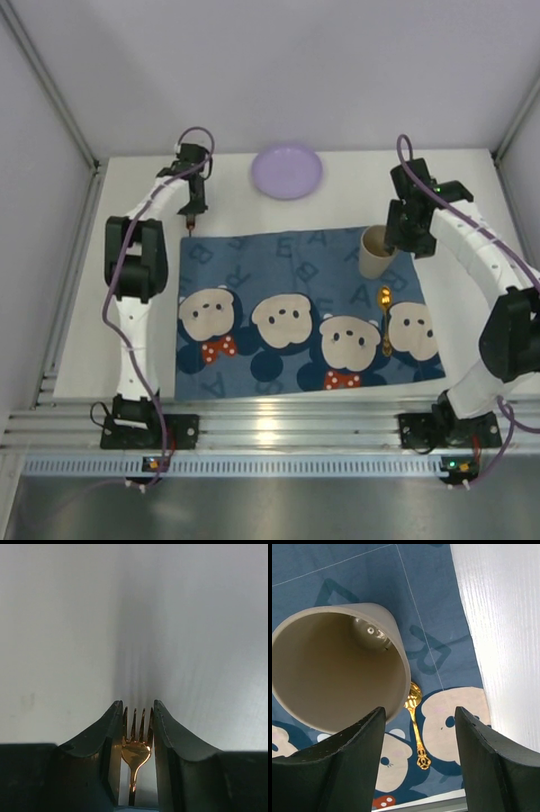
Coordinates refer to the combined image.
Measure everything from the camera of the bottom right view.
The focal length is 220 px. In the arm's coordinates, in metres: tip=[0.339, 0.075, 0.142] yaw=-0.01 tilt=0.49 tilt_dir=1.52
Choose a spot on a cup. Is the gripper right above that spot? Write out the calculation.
Cup: at (330, 667)
Going straight down, the gripper lands at: (418, 658)
Gap right in the picture: about -0.077 m
Gap up in the picture: about 0.012 m (as if seen from straight overhead; perspective puts the point's pixel below the landing spot)
Picture right, in the arm's axes = (cos(yaw), sin(yaw)) = (cos(-0.01), sin(-0.01)) = (1.000, -0.010)
Picture up, in the arm's axes = (-sin(yaw), cos(yaw)) = (0.010, 1.000)
Move = gap right * picture right + gap up * picture up = -0.077 * (1.000, -0.010) + 0.012 * (0.010, 1.000) = (-0.077, 0.013) m
Goal = tip + move = (0.339, 0.075) + (-0.077, 0.013) = (0.262, 0.088) m
Length of the move = sqrt((-0.077)^2 + 0.013^2) = 0.078 m
Lined up (within 0.02 m)? 0.078 >= 0.02, so no
